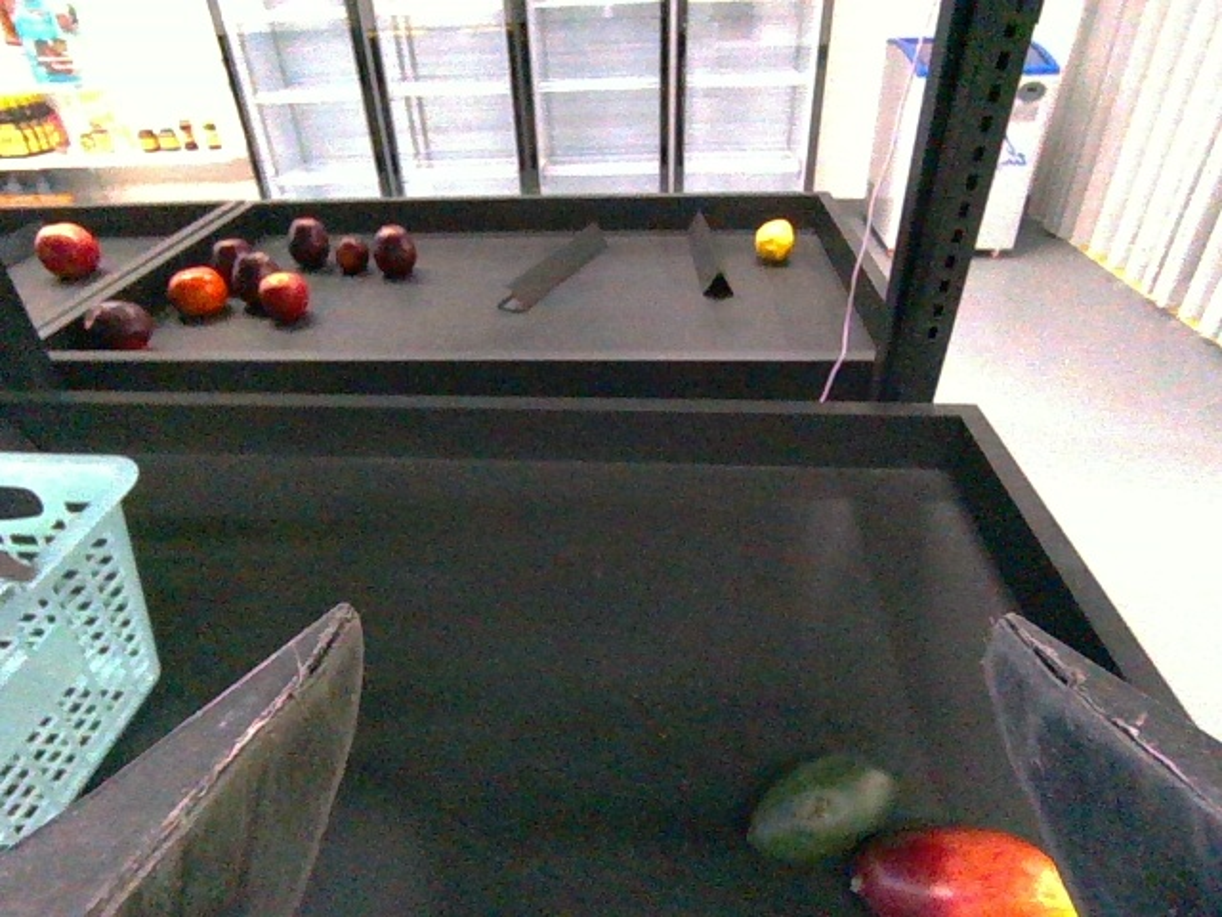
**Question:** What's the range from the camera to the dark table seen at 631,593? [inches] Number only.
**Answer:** 26.8

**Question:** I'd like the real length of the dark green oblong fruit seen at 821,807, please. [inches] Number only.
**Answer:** 3.6

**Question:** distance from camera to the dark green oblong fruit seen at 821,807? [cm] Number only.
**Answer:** 45.9

